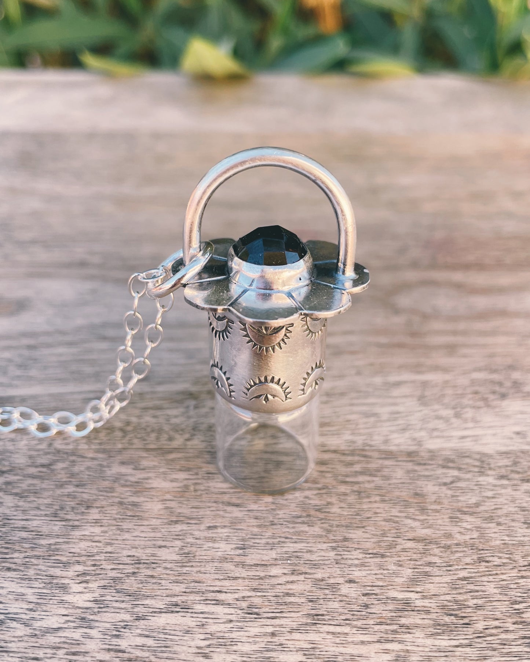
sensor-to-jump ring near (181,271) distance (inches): 4.9
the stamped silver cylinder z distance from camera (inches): 4.9
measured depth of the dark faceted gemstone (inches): 4.8
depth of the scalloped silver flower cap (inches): 4.8
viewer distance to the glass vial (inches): 5.9
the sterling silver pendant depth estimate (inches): 4.6
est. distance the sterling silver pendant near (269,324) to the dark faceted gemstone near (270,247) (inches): 0.4
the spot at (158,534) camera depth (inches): 5.2
